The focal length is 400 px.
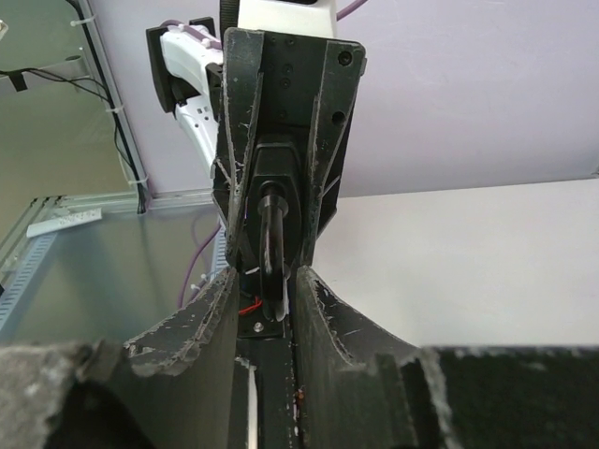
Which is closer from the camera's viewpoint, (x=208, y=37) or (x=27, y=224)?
(x=208, y=37)

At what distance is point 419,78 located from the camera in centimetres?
77.6

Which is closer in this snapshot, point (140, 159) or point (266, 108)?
point (266, 108)

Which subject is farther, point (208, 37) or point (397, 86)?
point (397, 86)

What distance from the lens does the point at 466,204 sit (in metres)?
0.807

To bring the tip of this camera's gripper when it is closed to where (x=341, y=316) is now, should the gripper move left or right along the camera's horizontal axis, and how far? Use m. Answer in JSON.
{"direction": "right", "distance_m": 0.022}

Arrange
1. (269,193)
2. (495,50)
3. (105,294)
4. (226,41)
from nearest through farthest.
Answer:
(269,193), (226,41), (105,294), (495,50)

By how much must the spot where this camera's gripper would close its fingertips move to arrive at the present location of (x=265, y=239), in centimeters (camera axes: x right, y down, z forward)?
(0.0, -1.2, 0.1)

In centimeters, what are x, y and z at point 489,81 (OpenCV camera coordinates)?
(36.0, -27.2, 79.2)

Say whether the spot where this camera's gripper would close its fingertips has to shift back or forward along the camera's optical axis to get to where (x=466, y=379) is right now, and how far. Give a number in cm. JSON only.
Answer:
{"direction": "back", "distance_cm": 11.5}

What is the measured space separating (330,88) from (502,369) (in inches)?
7.95

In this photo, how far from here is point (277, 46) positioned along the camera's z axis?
22.0 centimetres

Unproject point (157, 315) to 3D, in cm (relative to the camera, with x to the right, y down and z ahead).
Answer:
(-22.5, 14.4, 62.0)

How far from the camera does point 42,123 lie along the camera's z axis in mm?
967

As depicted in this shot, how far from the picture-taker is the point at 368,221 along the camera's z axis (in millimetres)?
778

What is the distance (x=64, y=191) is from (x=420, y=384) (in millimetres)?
1074

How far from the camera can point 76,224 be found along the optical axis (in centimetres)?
80.1

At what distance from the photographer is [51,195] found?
0.919 meters

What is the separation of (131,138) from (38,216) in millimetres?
288

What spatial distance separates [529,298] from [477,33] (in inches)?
18.27

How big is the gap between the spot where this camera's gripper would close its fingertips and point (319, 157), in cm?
8.4

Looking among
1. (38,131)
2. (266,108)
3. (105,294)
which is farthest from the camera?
(38,131)

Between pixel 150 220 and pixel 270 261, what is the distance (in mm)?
738

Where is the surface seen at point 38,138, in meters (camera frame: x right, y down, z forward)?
(-0.676, -0.222, 0.988)

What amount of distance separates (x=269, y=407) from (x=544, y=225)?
0.579 metres

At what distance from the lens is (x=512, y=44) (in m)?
0.752

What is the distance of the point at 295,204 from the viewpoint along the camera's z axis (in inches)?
7.08
